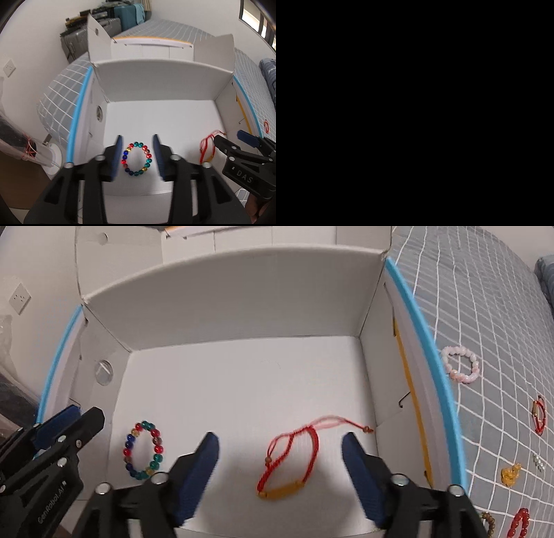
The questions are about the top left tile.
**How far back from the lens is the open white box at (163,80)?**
The distance from the camera to the open white box at (163,80) is 212 mm.

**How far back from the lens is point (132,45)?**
The distance from the camera to point (132,45) is 344 mm.

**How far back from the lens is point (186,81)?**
The distance from the camera to point (186,81) is 211 mm.

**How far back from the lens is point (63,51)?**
The distance from the camera to point (63,51) is 566 mm.

